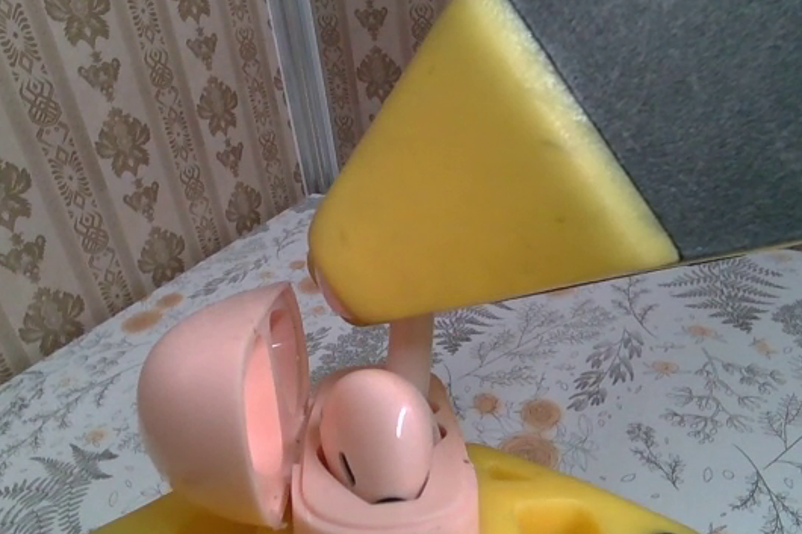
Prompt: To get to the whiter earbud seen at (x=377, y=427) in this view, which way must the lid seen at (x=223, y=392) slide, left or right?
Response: right

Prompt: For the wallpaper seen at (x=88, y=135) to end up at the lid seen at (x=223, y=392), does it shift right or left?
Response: right

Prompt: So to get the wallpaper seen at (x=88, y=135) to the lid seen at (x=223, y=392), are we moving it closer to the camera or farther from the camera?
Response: closer

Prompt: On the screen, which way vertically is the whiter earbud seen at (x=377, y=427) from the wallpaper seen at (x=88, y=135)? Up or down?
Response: down

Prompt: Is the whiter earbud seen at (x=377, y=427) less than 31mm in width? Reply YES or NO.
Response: YES

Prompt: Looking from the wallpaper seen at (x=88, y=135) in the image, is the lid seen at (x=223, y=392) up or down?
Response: down

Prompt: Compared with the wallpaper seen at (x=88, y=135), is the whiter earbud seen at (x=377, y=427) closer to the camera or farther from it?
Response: closer

